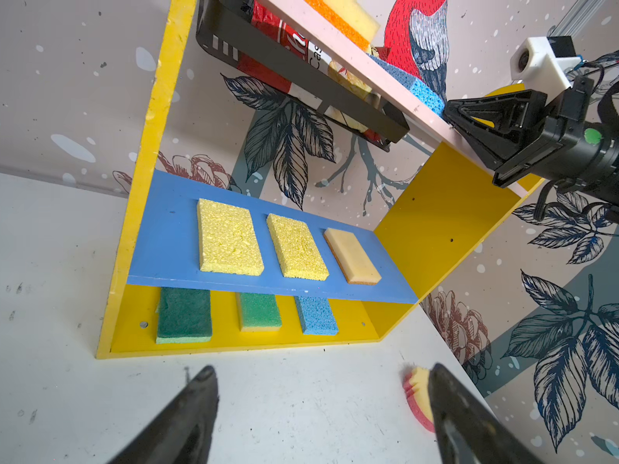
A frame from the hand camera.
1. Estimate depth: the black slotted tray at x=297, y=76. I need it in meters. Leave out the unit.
0.392
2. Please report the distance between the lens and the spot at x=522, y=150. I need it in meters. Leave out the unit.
0.232
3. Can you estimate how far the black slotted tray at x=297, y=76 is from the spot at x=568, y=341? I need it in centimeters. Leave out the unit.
78.9
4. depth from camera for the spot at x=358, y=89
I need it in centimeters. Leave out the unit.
45.5
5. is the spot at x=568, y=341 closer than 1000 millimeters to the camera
yes
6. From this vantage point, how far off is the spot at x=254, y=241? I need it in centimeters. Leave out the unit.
37.4
